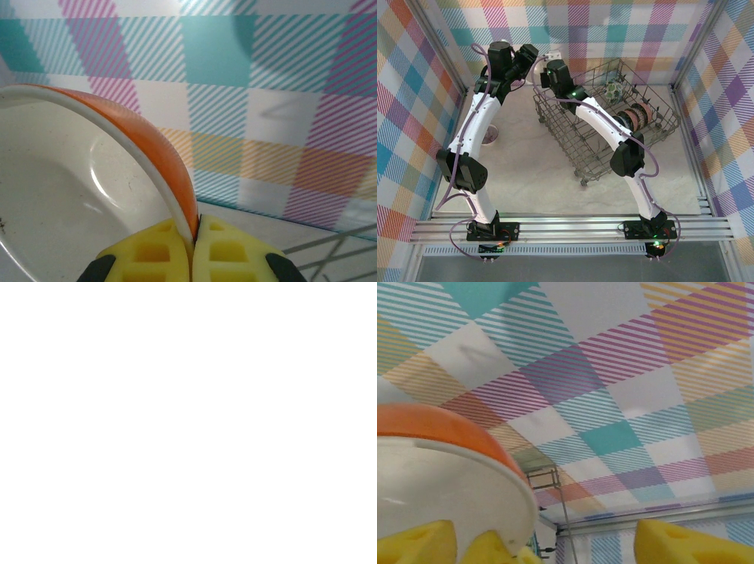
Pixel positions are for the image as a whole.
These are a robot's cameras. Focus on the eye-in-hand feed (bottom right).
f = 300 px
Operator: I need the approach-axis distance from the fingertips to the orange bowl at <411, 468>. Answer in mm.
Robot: About 66 millimetres.
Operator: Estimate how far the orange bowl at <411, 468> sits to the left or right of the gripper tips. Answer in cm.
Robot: My estimate is 7.2 centimetres to the left.
